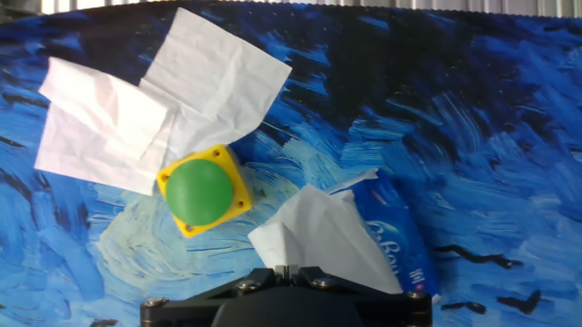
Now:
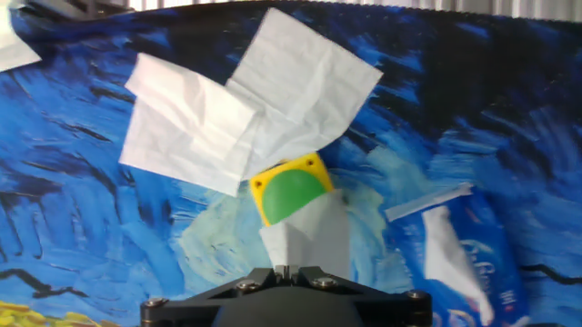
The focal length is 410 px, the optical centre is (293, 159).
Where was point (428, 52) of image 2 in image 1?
[334, 45]
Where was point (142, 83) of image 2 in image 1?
[54, 87]
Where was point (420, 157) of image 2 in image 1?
[332, 147]
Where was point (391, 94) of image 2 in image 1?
[302, 88]
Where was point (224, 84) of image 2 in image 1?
[137, 84]
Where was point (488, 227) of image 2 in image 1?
[394, 208]
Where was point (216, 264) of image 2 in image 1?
[136, 266]
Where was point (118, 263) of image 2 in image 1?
[35, 271]
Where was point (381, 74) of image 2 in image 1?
[291, 68]
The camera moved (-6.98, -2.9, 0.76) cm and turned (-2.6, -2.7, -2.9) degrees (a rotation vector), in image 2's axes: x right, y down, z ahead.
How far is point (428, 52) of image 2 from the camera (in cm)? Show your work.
Same point in image 1: (334, 45)
Lens distortion: small
Without the rotation = (334, 45) rotated by (2.6, 2.7, 2.9) degrees = (361, 27)
Shift in x = 361 - 428 = -67 px
Pixels from centre = 361 - 293 = 68 px
Depth = (focal length * move right - pixels from centre * move ahead) / shift = (410 * (-6.98) - 68 * 0.76) / (-67) = (-2861.8 - 51.68) / (-67) = -2913.48 / (-67) = 43.5 cm
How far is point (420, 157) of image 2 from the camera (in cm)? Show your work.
Same point in image 1: (332, 147)
Lens distortion: small
Without the rotation = (332, 147) rotated by (2.6, 2.7, 2.9) degrees = (353, 131)
Shift in x = 353 - 420 = -67 px
Pixels from centre = 353 - 293 = 60 px
Depth = (focal length * move right - pixels from centre * move ahead) / shift = (410 * (-6.98) - 60 * 0.76) / (-67) = (-2861.8 - 45.6) / (-67) = -2907.4 / (-67) = 43.4 cm
